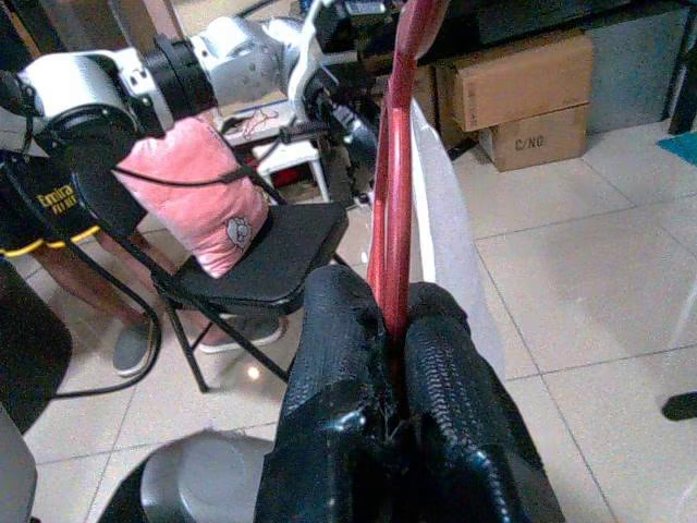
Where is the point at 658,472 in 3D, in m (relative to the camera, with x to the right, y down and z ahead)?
(0.587, 0.408, 0.843)

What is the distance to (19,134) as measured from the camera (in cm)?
30.2

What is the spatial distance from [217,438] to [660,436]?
93.2cm

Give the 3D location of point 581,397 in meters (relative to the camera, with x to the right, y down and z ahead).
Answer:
(0.502, 0.303, 0.958)

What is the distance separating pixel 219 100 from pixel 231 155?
682mm

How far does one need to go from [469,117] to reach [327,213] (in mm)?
796

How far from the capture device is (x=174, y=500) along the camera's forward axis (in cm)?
29.3

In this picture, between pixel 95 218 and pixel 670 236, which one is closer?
pixel 95 218

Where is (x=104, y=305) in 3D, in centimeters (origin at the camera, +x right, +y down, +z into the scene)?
(-76.6, 14.8, 136.4)

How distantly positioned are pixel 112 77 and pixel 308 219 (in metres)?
0.75

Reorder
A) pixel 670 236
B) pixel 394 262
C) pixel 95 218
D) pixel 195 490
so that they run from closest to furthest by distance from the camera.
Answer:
pixel 394 262 < pixel 195 490 < pixel 95 218 < pixel 670 236

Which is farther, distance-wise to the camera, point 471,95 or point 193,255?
point 471,95

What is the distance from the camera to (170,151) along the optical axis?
0.90m

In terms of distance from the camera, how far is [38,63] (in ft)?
0.99

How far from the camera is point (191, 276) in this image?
3.344ft

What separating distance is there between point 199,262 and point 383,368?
989mm

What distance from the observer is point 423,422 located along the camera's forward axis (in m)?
0.06

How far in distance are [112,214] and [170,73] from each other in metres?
0.65

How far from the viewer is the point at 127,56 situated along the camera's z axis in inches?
13.08

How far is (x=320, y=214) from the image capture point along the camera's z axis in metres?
1.08

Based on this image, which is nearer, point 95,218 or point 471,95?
point 95,218

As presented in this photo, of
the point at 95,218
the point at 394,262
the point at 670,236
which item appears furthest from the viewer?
the point at 670,236

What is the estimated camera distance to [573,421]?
3.039 feet
